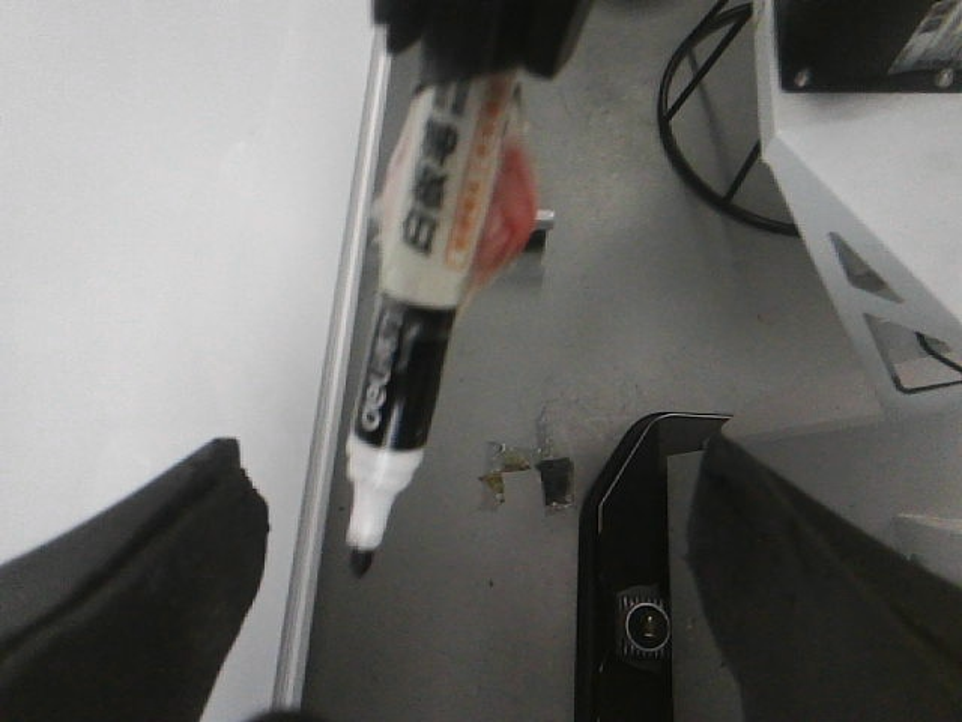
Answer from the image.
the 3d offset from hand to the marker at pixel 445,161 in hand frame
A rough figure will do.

Looks like 6 millimetres left, 54 millimetres up and 37 millimetres forward.

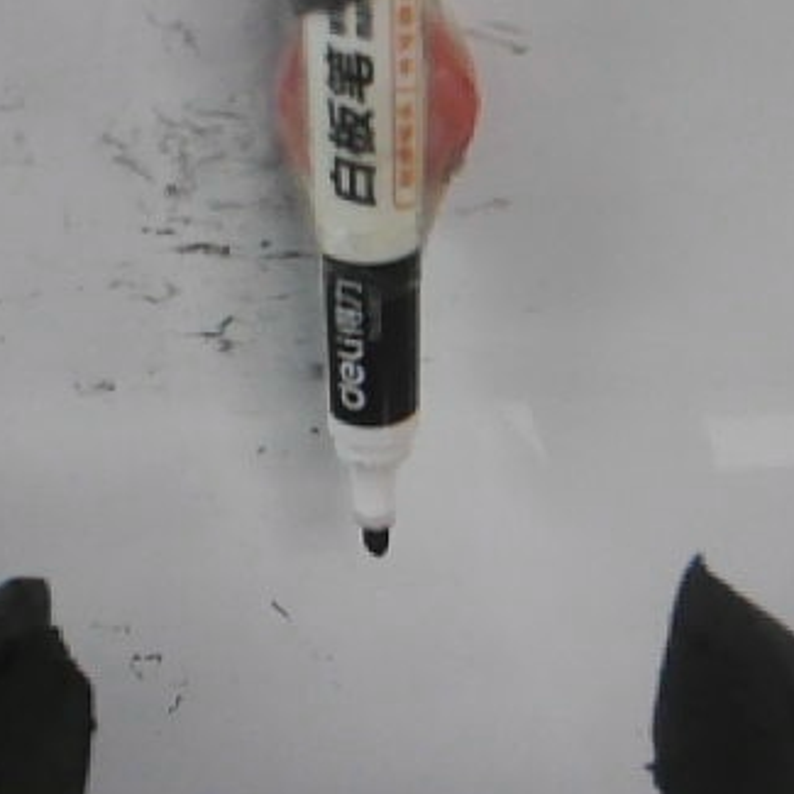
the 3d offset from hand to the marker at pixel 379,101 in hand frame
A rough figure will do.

Looks like 2 millimetres right, 53 millimetres up and 63 millimetres forward.

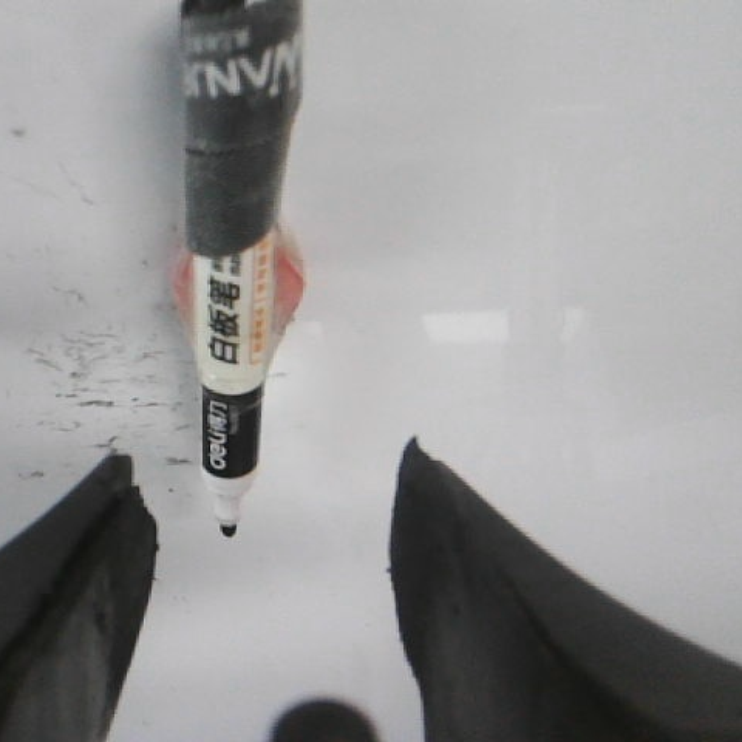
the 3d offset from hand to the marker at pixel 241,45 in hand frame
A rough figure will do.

Looks like 5 millimetres left, 73 millimetres up and 26 millimetres forward.

